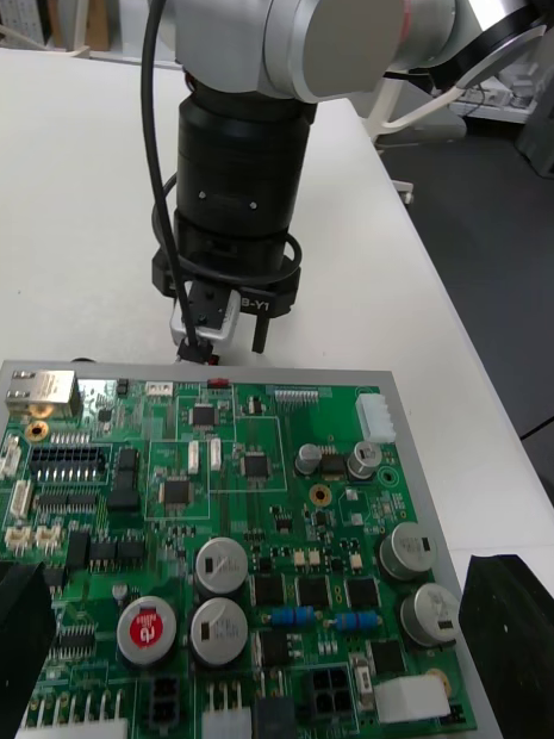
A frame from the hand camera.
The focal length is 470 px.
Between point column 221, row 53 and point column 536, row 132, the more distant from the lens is point column 536, row 132.
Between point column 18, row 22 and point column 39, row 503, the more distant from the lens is point column 18, row 22.
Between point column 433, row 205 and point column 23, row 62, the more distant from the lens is point column 433, row 205.
